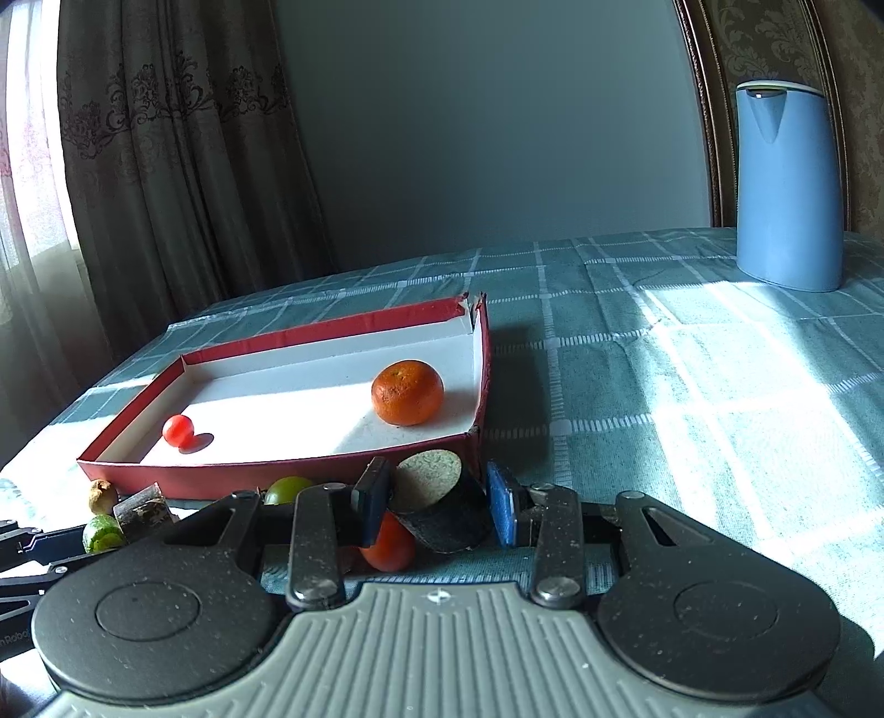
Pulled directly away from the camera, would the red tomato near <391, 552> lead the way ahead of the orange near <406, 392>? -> no
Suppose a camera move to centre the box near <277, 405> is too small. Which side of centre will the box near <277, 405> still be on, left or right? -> left
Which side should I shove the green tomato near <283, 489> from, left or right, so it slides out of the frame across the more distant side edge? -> left
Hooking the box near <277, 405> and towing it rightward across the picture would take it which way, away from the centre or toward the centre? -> toward the centre
